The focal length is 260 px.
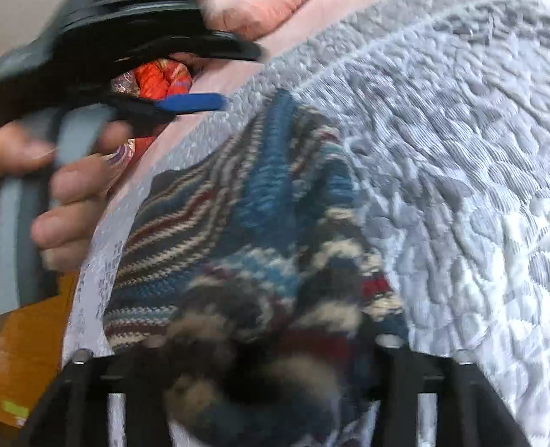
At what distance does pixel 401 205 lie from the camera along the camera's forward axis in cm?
14.9

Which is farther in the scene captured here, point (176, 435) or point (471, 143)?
point (176, 435)

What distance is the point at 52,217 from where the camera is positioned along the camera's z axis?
95 mm

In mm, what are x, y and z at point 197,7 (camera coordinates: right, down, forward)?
(-40, -113, 99)

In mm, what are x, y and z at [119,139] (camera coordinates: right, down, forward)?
(-101, -55, 144)

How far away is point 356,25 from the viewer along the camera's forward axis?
29.2 centimetres

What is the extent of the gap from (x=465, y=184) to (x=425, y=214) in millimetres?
32

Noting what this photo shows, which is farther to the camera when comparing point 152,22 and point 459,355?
point 152,22

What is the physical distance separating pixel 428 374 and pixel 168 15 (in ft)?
0.630

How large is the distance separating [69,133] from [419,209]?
0.199 m

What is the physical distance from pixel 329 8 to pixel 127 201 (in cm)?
68.4

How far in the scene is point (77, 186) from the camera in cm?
10.6

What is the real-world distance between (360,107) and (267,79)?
0.741 feet

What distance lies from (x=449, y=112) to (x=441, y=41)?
0.115m

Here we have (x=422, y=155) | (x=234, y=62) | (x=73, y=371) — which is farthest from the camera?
(x=234, y=62)

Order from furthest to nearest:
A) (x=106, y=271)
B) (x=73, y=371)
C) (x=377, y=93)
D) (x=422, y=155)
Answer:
1. (x=106, y=271)
2. (x=377, y=93)
3. (x=422, y=155)
4. (x=73, y=371)

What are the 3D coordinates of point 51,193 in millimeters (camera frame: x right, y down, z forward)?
(-110, -15, 94)

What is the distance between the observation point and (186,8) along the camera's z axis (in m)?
0.096

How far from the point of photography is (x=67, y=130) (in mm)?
98

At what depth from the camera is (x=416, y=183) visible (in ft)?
0.484

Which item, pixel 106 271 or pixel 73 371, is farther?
pixel 106 271

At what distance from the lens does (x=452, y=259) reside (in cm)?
11.5

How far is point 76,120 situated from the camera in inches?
3.99
